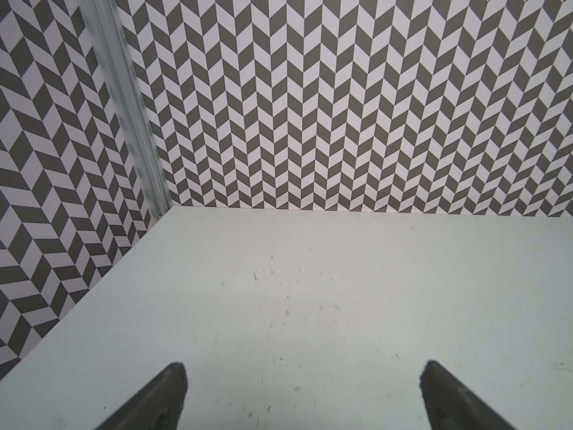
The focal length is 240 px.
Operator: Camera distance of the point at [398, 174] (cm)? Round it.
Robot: 46
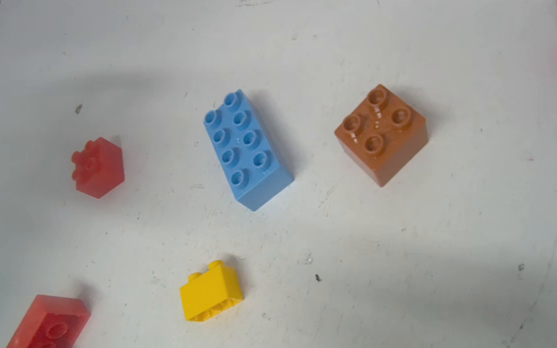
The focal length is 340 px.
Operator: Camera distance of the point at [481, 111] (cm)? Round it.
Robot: 17
